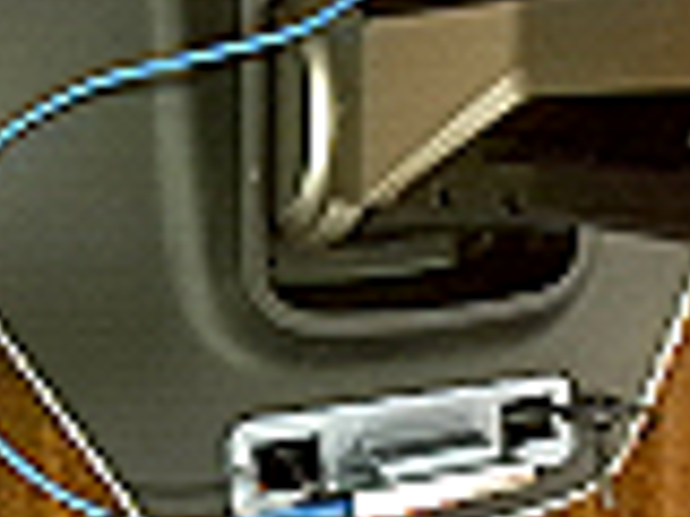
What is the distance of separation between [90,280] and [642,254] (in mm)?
348

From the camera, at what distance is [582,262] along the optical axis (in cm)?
46.7

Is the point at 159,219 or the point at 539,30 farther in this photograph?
the point at 159,219

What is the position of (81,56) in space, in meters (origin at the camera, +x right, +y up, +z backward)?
(-0.124, 0.096, -0.352)

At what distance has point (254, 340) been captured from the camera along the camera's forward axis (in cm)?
39.5

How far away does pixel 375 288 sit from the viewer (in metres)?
0.45

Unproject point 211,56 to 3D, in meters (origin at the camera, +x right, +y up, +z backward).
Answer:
(-0.058, 0.088, -0.329)

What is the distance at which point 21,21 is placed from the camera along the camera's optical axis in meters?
0.34

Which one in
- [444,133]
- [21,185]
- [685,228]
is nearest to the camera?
[685,228]

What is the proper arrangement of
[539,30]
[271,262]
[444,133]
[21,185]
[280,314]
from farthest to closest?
[271,262], [280,314], [21,185], [444,133], [539,30]

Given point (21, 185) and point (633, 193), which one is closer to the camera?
point (633, 193)

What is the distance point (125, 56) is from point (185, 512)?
22.9 cm

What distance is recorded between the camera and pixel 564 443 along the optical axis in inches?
19.26

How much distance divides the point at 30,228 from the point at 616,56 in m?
0.25

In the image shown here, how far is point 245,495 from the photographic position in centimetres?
40.0

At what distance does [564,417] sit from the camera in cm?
49.3

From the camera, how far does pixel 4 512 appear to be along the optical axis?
66.5cm

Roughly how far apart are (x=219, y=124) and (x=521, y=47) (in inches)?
6.18

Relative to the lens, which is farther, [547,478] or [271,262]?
[547,478]

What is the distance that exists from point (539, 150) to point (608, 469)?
30.4 cm

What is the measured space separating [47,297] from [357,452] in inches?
7.14

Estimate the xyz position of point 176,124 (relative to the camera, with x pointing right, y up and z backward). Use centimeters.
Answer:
(-8.0, 6.3, -36.0)

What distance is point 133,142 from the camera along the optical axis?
1.173 ft
